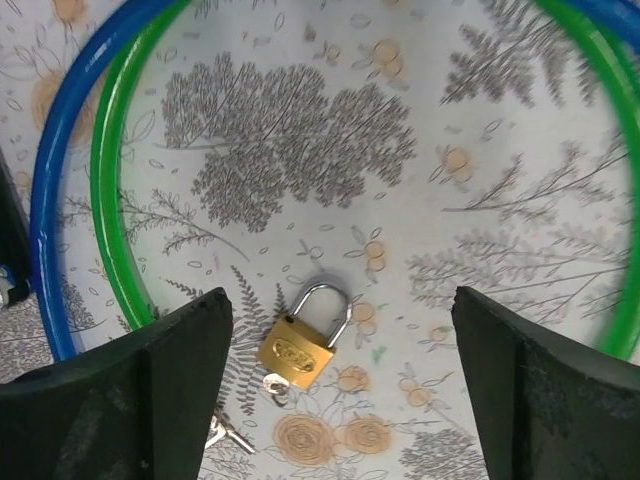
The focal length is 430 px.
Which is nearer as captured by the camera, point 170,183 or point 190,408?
point 190,408

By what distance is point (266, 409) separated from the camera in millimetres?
271

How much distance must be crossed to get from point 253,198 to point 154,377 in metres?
0.15

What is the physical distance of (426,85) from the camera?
0.20 metres

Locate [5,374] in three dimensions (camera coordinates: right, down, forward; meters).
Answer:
(-0.220, 0.095, 0.313)

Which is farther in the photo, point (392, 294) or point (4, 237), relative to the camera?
point (4, 237)

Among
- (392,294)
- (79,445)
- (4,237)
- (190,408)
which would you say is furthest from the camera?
(4,237)

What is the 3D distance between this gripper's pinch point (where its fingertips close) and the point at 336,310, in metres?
0.09

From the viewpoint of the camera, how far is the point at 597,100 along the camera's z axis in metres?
0.18

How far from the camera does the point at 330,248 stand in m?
0.23

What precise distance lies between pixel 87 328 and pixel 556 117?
11.64 inches

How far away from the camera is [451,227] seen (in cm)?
21.4

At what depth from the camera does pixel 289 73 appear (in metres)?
0.21

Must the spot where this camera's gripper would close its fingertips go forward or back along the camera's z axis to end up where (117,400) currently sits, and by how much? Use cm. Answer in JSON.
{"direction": "back", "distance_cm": 7.2}

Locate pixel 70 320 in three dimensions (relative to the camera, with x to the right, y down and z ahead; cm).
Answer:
(-16.0, 5.2, 28.6)

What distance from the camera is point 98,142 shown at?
0.24 meters

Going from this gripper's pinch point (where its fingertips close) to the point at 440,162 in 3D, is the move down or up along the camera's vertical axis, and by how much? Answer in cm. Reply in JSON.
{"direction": "up", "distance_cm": 5.7}

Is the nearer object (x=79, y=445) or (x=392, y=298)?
(x=79, y=445)

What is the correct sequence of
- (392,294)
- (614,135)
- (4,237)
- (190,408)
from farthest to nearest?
(4,237) → (392,294) → (614,135) → (190,408)

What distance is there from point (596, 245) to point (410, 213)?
91 millimetres

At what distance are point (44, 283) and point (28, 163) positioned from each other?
71mm

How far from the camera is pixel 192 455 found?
0.370ft

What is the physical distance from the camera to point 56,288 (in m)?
0.27

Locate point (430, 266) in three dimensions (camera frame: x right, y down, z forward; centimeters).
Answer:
(5.8, 1.4, 22.2)

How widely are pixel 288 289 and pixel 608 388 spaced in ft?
0.63

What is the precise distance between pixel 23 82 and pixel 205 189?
0.12 m

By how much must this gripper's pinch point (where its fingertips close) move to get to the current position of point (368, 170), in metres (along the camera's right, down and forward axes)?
(0.016, -0.055, 0.067)
